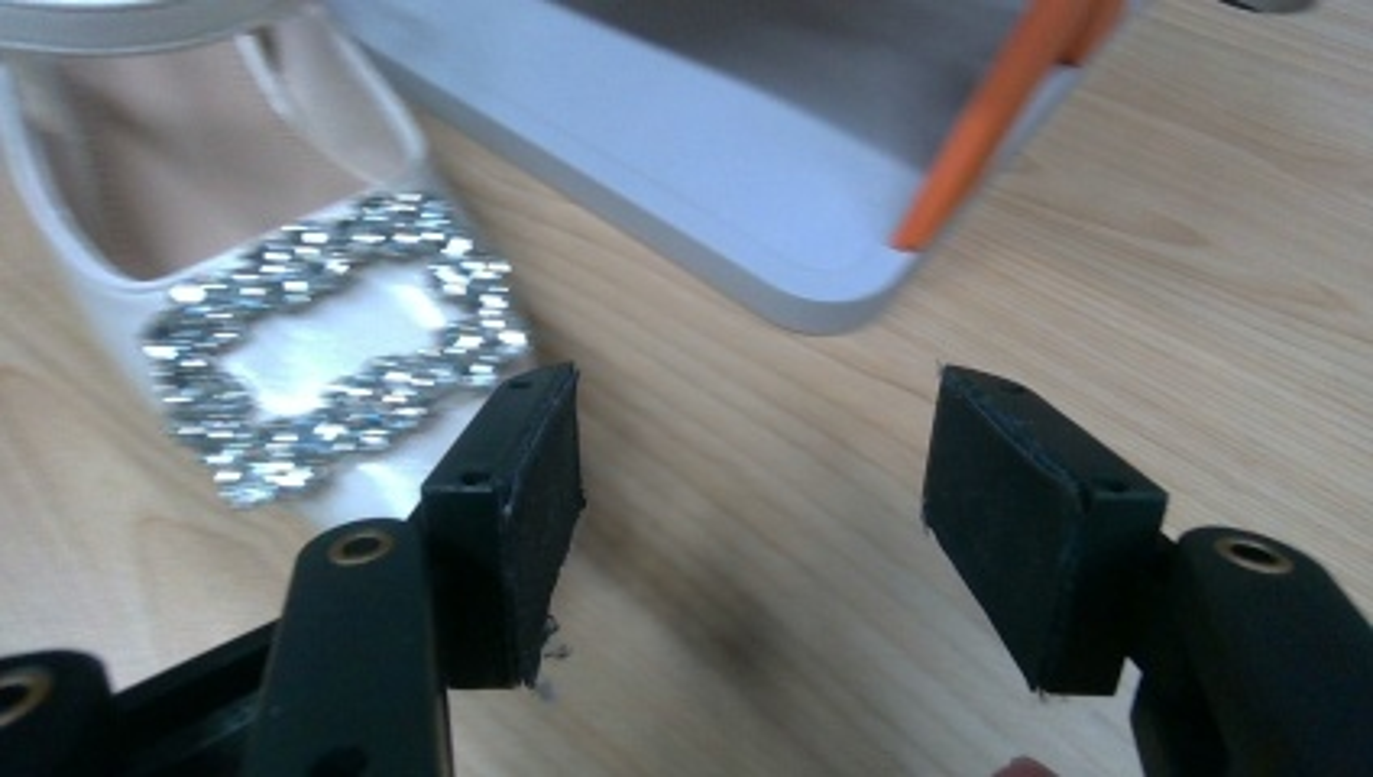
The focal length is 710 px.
Suppose a robot must pull the rhinestone buckle, not push it, so it ends up further off-centre in the image. Which side of the rhinestone buckle should the gripper hold, left or right? -> left
If rows were numbered upward starting from the bottom edge, which of the shoe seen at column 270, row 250 or the rhinestone buckle would be in a lower-numbered row? -> the rhinestone buckle
